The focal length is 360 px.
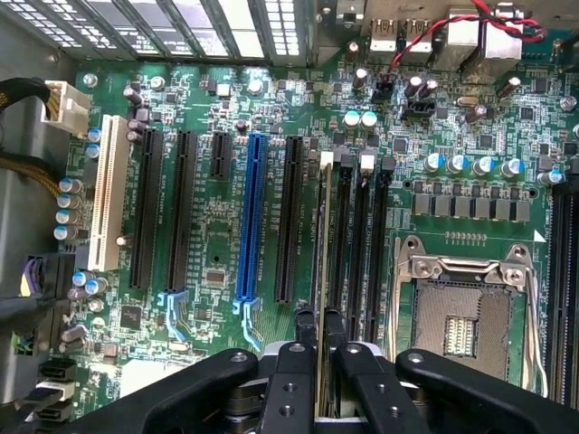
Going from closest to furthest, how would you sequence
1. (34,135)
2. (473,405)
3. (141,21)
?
1. (473,405)
2. (141,21)
3. (34,135)

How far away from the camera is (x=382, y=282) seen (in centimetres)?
19.1

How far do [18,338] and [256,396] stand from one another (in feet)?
0.43

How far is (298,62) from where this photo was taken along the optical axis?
19.8 cm

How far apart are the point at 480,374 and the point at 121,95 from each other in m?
0.22

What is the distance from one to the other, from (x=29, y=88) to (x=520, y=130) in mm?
245

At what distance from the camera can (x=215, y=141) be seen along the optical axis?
7.72 inches

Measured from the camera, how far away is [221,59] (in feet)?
0.66

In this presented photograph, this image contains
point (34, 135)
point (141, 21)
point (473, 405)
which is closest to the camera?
point (473, 405)

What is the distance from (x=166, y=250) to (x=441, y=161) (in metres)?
0.16

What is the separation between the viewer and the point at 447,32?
0.558ft

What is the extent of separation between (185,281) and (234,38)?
0.13 meters

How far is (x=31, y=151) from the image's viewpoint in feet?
0.64

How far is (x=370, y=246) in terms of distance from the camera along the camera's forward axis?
0.19m

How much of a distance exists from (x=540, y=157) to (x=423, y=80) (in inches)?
2.93

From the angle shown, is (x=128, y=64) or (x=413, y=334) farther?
(x=128, y=64)

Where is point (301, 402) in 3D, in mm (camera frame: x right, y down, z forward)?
(3, 41, 80)

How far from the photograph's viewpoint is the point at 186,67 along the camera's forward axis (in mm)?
208

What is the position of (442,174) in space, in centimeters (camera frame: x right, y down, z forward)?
(8.4, -2.6, 19.3)

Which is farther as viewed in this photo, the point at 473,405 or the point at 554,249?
the point at 554,249

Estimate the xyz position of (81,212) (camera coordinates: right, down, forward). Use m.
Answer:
(-0.121, -0.005, 0.207)

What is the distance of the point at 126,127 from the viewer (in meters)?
0.20

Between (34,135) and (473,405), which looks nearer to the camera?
(473,405)
